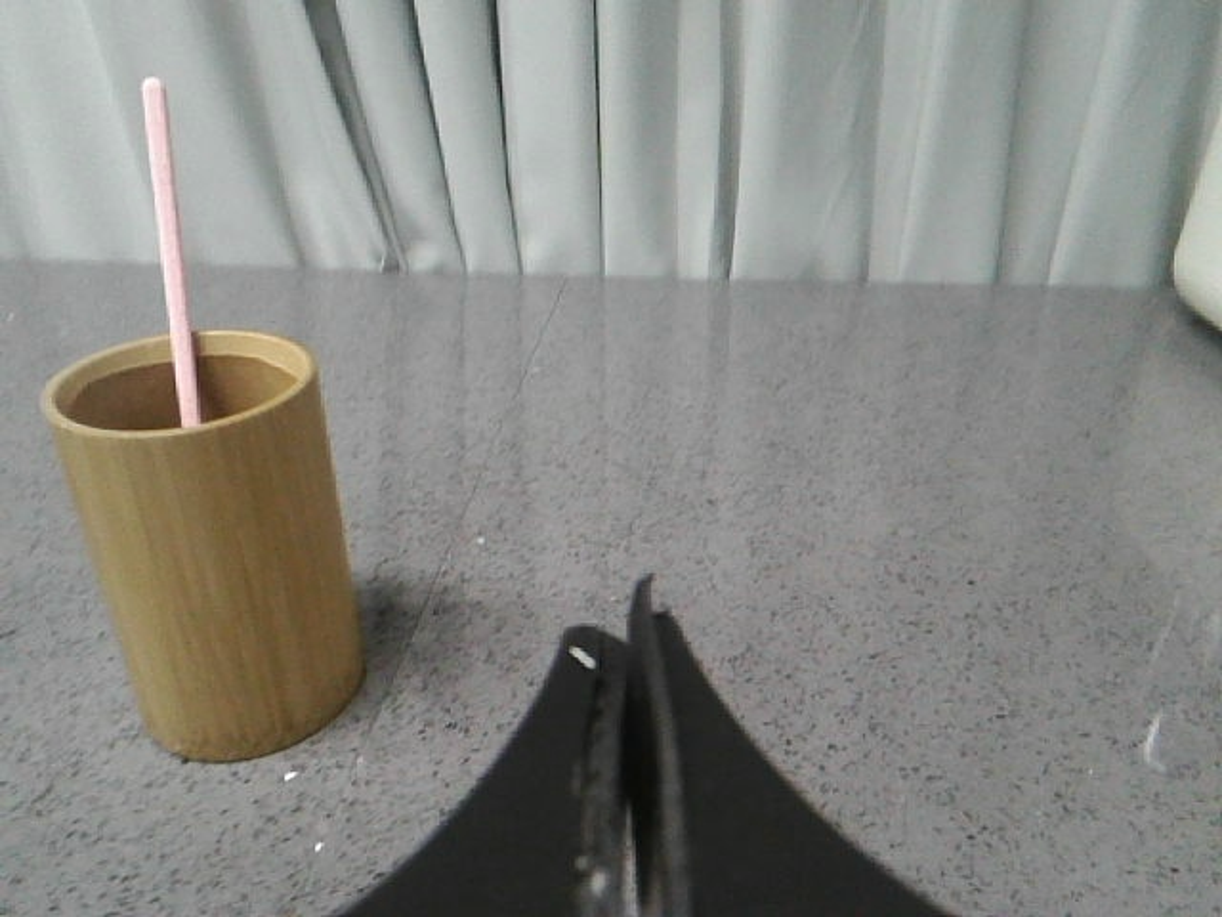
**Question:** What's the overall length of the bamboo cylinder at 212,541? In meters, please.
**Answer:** 0.15 metres.

